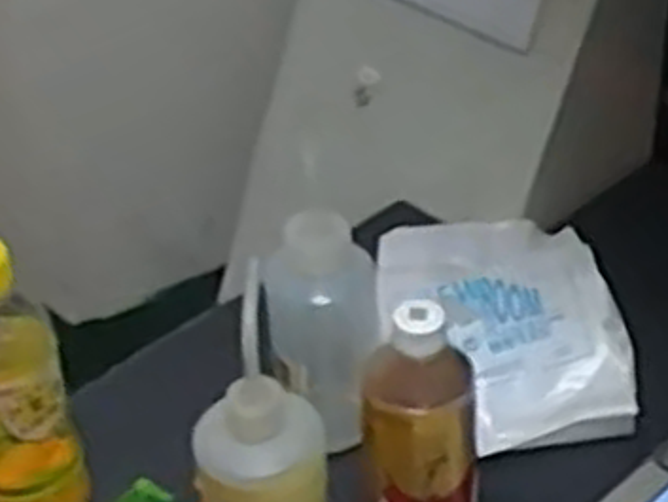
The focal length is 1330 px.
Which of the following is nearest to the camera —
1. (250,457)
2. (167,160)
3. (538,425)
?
(250,457)

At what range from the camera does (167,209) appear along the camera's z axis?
1.893 meters

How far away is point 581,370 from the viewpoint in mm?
888

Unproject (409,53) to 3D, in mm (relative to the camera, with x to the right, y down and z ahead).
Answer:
(66, -171, 1162)

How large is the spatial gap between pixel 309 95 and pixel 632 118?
301mm

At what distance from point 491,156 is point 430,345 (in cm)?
42.2

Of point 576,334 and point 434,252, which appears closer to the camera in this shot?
point 576,334

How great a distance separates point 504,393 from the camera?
895 millimetres

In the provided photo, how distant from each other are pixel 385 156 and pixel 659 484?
1.473ft

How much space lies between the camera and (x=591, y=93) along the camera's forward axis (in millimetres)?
1109

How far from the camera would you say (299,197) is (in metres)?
1.249

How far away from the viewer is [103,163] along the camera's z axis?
1.833 m

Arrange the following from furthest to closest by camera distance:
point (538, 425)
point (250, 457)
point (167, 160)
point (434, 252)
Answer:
point (167, 160)
point (434, 252)
point (538, 425)
point (250, 457)

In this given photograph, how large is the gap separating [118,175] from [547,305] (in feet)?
3.317

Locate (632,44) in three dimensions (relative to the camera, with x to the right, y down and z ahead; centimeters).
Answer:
(24.9, -17.2, 109.9)

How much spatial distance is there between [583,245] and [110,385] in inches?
15.00

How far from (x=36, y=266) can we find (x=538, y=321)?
3.677ft

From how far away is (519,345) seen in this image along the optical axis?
91.9 cm

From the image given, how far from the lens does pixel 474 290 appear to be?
97.1 cm

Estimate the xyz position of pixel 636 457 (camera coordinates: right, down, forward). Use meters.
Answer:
(0.207, 0.141, 0.898)

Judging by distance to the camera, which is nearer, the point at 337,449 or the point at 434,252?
the point at 337,449

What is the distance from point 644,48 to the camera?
3.640ft

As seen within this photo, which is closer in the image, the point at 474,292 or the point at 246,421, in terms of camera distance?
the point at 246,421
